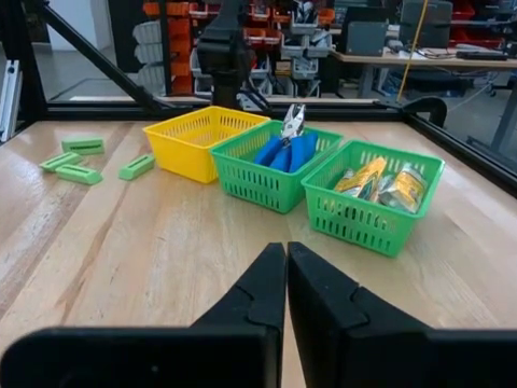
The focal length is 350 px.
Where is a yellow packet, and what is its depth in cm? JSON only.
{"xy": [358, 184], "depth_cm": 34.6}
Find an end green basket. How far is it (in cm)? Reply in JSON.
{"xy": [364, 222], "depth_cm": 32.2}
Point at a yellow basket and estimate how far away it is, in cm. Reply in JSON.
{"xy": [185, 157], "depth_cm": 44.2}
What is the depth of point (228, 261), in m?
0.321
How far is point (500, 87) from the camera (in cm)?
404.0
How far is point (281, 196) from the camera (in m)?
0.371
